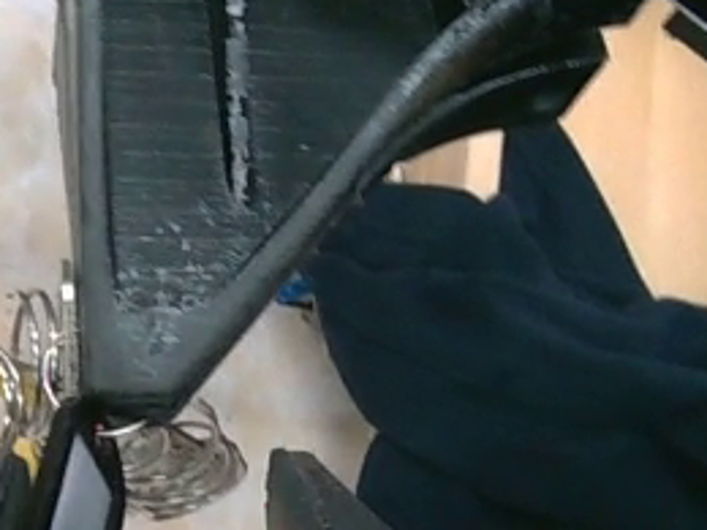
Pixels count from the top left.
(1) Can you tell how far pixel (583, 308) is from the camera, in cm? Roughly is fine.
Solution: ~40 centimeters
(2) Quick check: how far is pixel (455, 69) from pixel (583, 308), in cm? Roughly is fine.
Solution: ~24 centimeters
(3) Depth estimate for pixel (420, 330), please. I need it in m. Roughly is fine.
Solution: ~0.39 meters
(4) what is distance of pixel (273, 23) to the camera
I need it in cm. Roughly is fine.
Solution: ~17 centimeters
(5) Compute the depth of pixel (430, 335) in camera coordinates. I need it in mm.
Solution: ~385 millimeters
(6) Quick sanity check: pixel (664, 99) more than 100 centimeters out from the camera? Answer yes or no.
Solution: no
